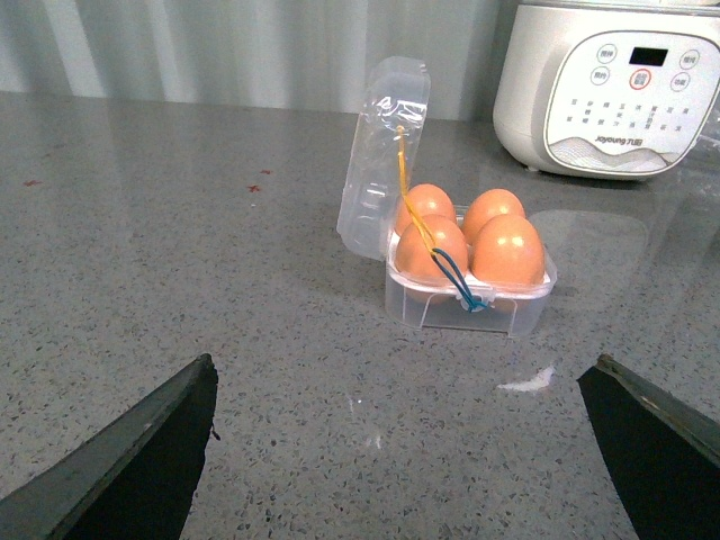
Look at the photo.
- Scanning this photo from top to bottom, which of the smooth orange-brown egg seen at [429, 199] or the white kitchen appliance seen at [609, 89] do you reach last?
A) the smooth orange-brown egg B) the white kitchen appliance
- A
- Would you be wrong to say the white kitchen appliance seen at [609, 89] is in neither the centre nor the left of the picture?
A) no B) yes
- A
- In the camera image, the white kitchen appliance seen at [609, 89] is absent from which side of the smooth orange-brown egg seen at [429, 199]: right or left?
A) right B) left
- B
